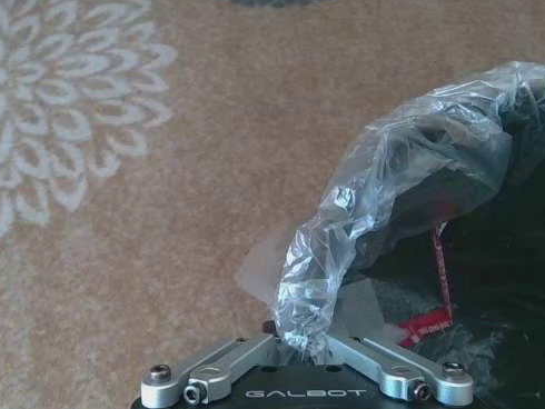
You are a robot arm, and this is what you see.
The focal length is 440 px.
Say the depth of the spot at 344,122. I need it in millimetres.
Approximately 569 mm
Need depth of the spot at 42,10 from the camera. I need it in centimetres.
Approximately 60.0 cm
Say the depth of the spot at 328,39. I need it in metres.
Approximately 0.626 m
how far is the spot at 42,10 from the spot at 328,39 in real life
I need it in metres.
Approximately 0.392 m
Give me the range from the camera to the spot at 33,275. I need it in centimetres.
Approximately 45.0 cm
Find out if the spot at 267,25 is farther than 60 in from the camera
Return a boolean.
False
